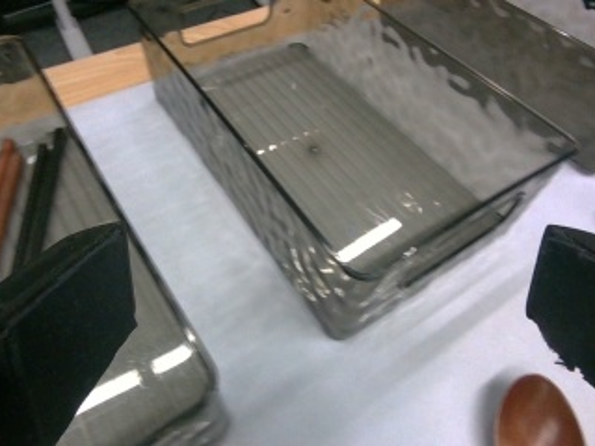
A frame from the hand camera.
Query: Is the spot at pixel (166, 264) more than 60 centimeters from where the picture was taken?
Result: No.
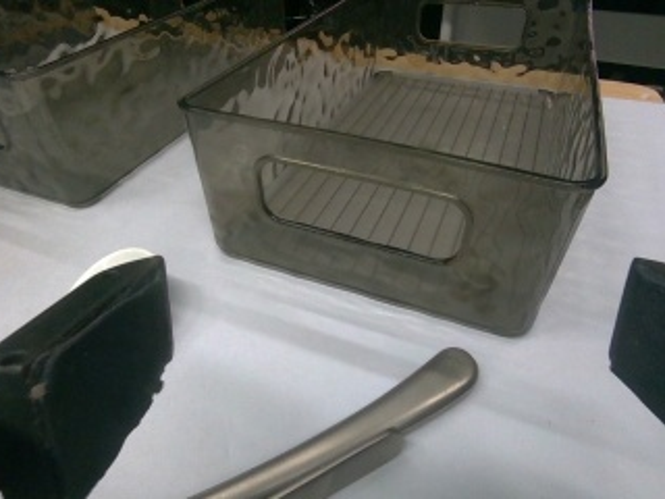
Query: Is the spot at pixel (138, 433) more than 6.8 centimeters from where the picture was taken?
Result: Yes.
